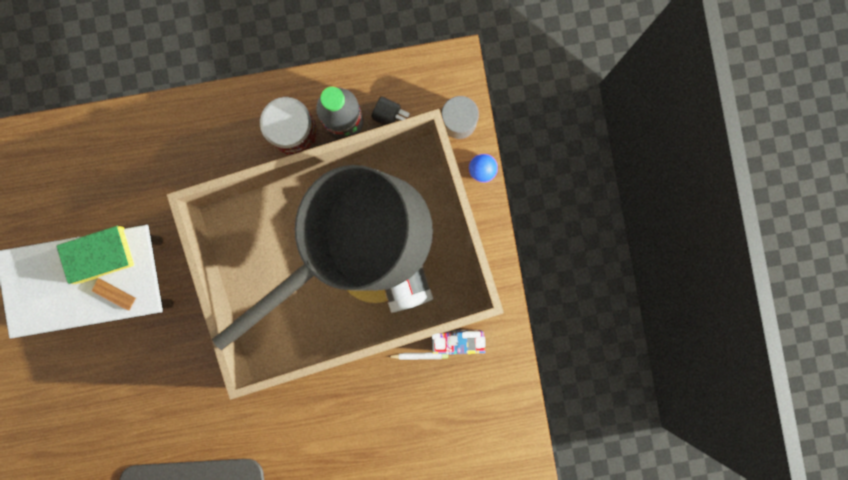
**Question:** What distance is the bottle at column 339, row 113 from the camera at, in m? Tell me briefly.
**Answer:** 1.64 m.

**Question:** Find the depth of the sponge at column 95, row 255. Report lengths in m. Tell me briefly.
**Answer:** Roughly 1.62 m.

**Question:** How far is the sponge at column 95, row 255 away from the pot at column 350, row 239, in m? Tell me briefly.
**Answer:** 0.35 m

**Question:** Between the pencil at column 419, row 356 and the bottle at column 339, row 113, what's the distance, in m? Tell me briefly.
**Answer:** Somewhere around 0.41 m.

**Question:** Need depth of the pencil at column 419, row 356 from the camera. Report lengths in m. Tell me briefly.
**Answer:** Somewhere near 1.81 m.

**Question:** Find the distance between point column 299, row 293 and the camera. Report lengths in m. Answer in a sentence.
**Answer:** It's roughly 1.81 m from the lens.

